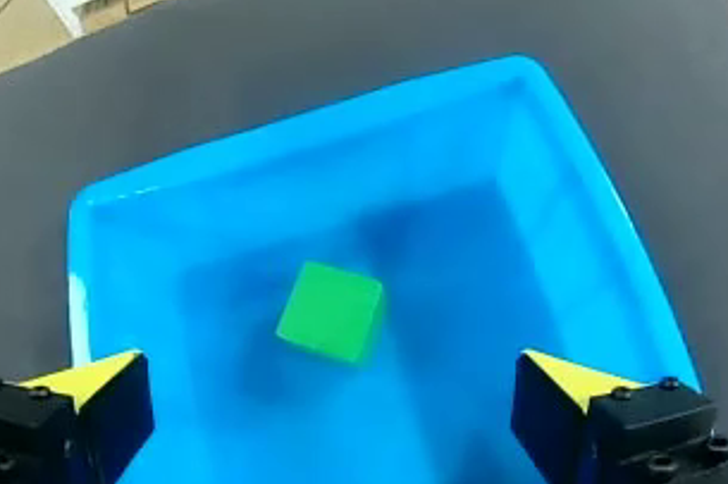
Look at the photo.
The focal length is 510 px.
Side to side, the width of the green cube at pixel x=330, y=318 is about 3.1 cm.
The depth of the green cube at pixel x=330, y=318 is 16.5 cm.
